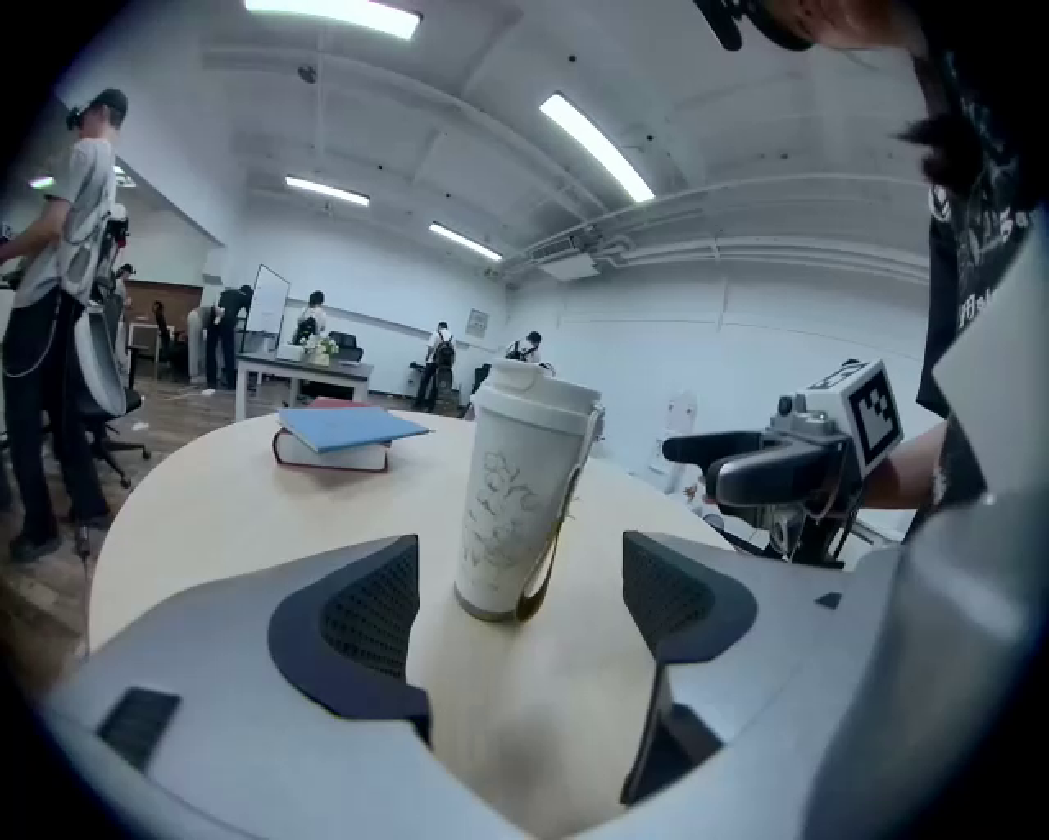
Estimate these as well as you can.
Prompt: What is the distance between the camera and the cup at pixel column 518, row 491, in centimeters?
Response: 14.5

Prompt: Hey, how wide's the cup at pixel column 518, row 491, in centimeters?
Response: 6.8

